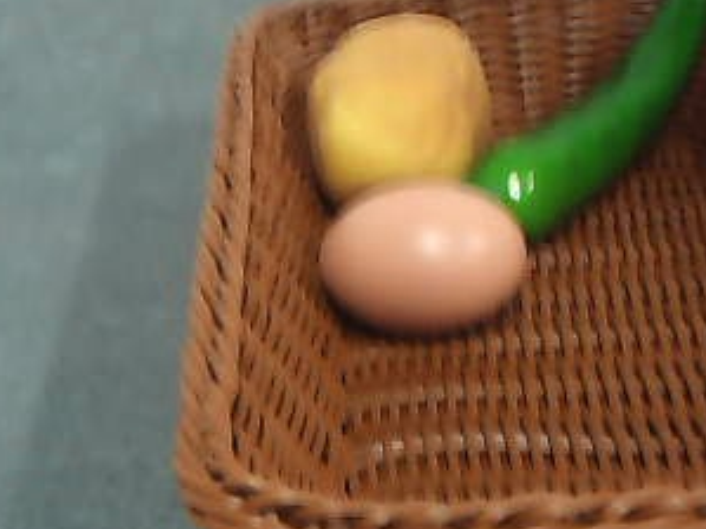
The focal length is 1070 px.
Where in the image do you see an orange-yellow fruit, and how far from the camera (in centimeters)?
(397, 102), 34.9 centimeters

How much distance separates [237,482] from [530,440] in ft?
0.359

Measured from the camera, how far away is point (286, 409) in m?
0.263

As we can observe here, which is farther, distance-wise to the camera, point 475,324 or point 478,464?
point 475,324

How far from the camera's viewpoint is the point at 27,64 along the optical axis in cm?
59.2

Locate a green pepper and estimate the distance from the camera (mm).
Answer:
[610, 119], 373 mm

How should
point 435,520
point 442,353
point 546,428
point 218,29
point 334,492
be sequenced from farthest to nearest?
point 218,29
point 442,353
point 546,428
point 334,492
point 435,520

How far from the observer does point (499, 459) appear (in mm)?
285

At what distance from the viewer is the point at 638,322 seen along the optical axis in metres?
0.330

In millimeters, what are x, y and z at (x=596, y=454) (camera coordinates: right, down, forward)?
(62, 49, 285)

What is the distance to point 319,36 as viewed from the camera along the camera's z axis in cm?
42.8

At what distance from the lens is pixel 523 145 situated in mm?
360

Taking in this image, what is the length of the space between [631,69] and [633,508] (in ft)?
0.761

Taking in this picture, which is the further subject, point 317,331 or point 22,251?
point 22,251

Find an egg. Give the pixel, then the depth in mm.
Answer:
(423, 256), 307 mm

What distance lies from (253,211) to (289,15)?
149 millimetres

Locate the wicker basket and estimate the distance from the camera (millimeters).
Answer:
[574,464], 282 millimeters

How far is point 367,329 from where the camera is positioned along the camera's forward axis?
13.04 inches

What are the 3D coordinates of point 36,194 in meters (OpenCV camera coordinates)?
(-0.137, -0.031, 0.455)

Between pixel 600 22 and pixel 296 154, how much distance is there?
137 millimetres

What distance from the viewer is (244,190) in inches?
12.11
